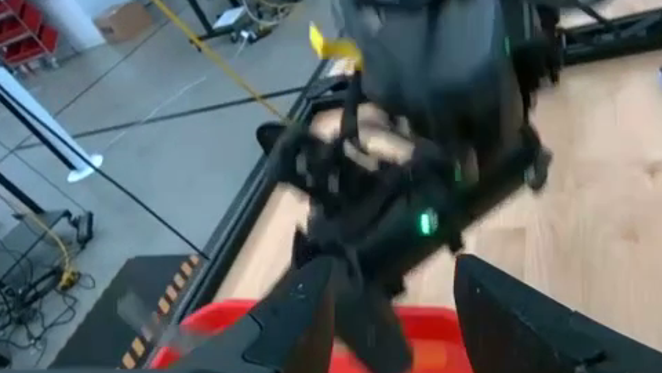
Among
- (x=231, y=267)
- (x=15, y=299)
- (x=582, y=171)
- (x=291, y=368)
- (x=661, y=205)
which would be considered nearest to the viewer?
(x=291, y=368)

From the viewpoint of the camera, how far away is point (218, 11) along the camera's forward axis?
5704 mm

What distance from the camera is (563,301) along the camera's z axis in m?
0.362

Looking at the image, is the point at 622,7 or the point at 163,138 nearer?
the point at 622,7

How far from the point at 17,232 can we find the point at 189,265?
5.284ft

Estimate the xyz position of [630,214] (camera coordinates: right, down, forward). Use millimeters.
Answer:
(279, 26, 394)

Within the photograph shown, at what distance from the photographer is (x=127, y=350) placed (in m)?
2.044

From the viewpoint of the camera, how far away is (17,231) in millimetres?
3122

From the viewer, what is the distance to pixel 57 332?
2.420m

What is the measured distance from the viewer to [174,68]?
16.899 ft

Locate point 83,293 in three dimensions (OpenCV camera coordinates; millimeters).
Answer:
(-1404, 611, 2597)

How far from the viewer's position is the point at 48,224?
313.8cm

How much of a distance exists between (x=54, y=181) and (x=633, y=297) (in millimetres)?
4406

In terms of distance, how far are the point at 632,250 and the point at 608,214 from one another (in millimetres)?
46

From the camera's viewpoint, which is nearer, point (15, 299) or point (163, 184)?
point (15, 299)

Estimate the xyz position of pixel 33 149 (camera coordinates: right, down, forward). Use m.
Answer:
(-2.820, -0.343, 4.415)

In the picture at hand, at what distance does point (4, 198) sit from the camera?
11.147ft

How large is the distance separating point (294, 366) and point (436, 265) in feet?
1.328

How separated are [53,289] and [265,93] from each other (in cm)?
196.6

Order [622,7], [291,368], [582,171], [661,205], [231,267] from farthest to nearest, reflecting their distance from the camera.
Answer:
[622,7], [231,267], [582,171], [661,205], [291,368]

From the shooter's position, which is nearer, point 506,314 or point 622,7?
point 506,314

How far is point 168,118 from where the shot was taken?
4065 mm

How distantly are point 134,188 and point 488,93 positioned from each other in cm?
343.5
